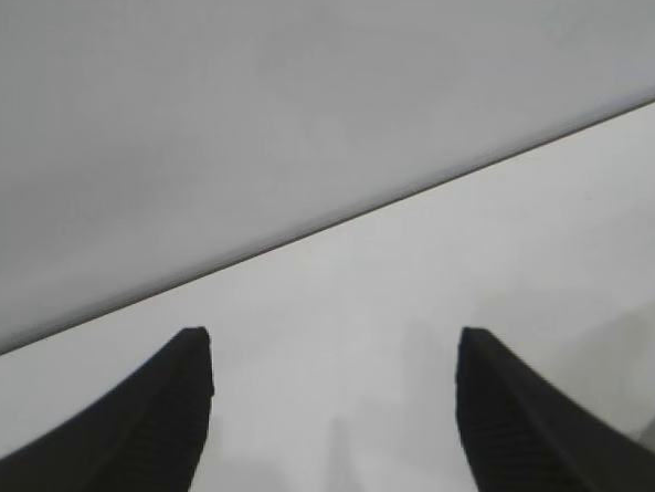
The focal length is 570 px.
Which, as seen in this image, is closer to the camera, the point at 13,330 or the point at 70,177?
the point at 70,177

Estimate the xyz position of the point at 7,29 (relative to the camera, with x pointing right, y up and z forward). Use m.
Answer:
(-0.104, 0.070, 0.188)

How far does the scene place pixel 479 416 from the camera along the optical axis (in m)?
0.11

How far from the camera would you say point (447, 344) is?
1.050 ft

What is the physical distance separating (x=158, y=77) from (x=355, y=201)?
0.17 meters

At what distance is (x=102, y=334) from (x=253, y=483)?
116 millimetres

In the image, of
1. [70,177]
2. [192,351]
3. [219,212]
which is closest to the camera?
[192,351]

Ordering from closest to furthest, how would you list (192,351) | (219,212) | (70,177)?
(192,351)
(70,177)
(219,212)

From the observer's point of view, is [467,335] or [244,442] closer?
[467,335]

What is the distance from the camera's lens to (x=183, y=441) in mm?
104

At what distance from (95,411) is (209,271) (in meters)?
0.27

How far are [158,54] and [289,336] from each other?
0.17m

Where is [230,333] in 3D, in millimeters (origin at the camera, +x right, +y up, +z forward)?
(-54, -49, 321)

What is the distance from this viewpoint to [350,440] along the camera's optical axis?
0.966ft

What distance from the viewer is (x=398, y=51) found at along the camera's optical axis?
0.900ft

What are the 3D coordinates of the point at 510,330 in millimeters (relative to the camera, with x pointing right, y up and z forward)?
(104, -48, 324)

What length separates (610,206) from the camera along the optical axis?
36.8 cm

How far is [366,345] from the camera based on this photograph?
1.047 feet

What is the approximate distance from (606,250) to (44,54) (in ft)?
1.04

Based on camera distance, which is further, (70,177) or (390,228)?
(390,228)

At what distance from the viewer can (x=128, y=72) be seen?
0.22 meters

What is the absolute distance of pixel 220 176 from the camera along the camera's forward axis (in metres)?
0.30

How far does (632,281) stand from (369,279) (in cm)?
15.6
